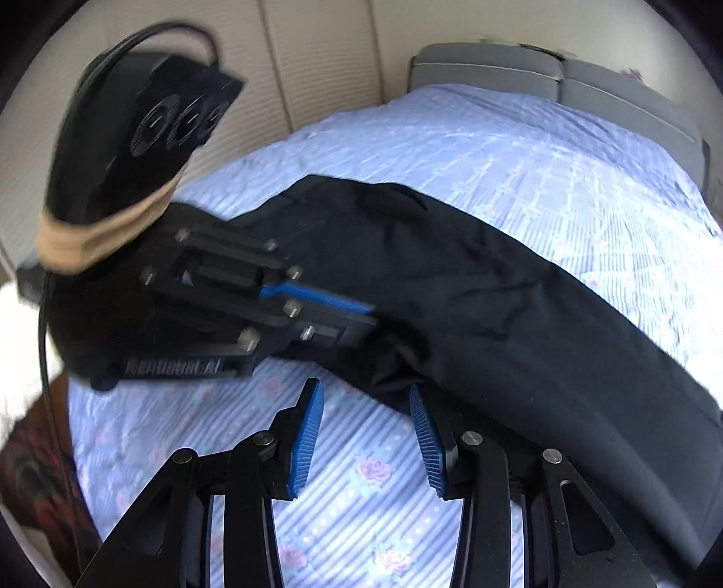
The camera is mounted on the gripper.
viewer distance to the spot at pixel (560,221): 27.4 cm
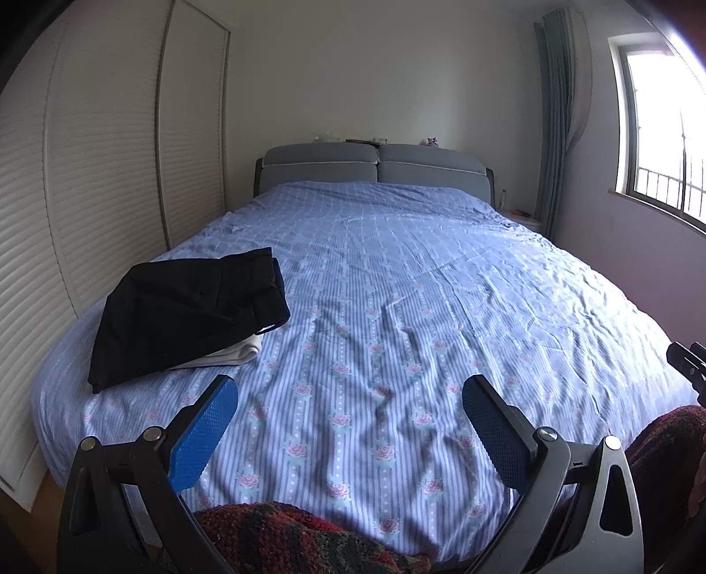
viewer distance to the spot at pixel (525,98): 156.9 cm
